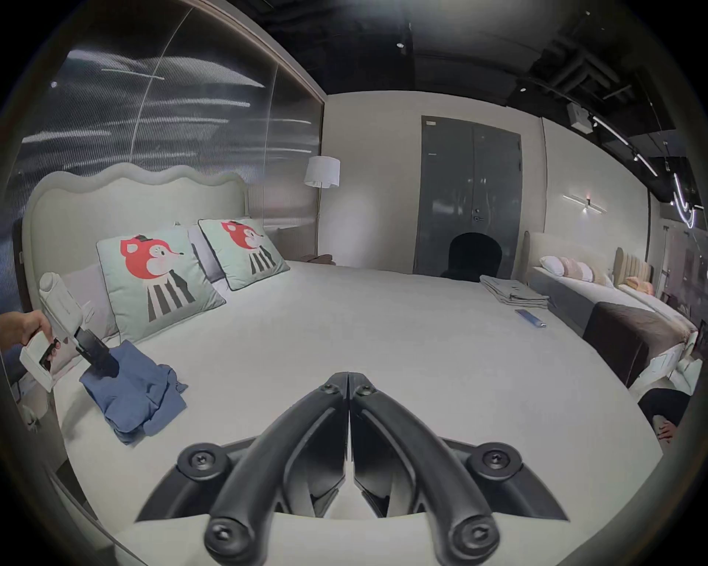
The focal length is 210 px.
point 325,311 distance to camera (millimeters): 689
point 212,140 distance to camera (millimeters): 980
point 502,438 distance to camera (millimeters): 228
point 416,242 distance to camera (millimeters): 2637
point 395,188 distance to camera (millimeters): 2495
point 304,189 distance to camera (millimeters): 2356
